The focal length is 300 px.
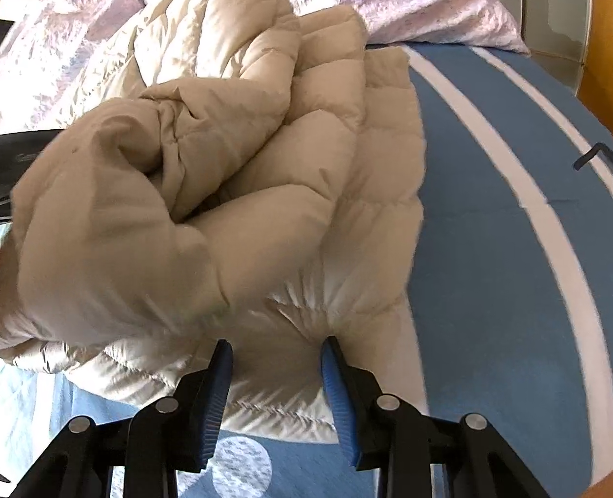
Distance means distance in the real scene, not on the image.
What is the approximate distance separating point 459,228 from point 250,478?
179mm

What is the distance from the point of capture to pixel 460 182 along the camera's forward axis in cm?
18.5

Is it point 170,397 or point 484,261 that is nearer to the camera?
point 170,397

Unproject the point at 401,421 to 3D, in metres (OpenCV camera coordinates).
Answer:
(0.025, 0.043, 0.066)

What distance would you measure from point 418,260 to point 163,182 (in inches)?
5.40

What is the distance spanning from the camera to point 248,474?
11.6 centimetres

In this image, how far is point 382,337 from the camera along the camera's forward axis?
11.0 centimetres

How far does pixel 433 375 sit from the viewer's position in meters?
0.129

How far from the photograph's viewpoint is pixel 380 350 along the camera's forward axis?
0.110 m

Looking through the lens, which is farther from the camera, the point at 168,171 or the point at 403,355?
the point at 403,355

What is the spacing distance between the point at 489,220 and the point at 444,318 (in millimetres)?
73

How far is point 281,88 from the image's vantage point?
0.331ft

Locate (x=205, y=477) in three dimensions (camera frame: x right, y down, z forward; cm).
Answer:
(-5.0, 11.7, 11.7)

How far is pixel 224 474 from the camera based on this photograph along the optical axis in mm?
117

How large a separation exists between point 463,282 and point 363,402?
0.104 m

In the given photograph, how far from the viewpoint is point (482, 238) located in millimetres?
161

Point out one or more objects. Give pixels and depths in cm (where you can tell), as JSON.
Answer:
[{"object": "jacket", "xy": [229, 189]}, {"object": "blue sheet", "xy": [497, 248], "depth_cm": 15.6}, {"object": "white dotted circle", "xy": [242, 472], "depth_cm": 11.7}]
